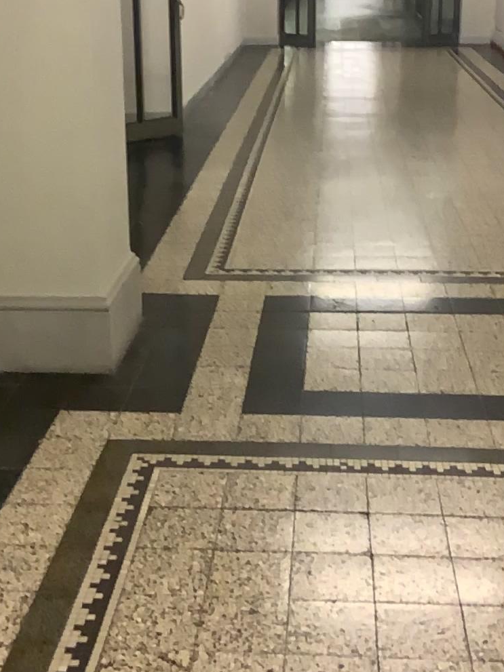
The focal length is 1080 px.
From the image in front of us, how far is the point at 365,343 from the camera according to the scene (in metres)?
4.17

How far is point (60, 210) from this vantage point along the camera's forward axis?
3781mm

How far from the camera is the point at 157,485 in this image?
315 cm

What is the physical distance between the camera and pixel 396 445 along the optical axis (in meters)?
3.38

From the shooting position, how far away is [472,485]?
3144 millimetres

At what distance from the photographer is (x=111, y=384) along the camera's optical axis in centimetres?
385

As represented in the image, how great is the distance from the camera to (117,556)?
111 inches

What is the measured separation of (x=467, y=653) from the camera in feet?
8.03

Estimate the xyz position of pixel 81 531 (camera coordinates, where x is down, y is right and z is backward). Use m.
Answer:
(0.51, -0.45, -2.92)

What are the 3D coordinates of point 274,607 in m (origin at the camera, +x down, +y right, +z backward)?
(0.63, 0.05, -2.61)

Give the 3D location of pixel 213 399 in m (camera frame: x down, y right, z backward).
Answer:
(0.21, -0.13, -3.71)

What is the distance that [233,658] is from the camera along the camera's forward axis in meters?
2.44
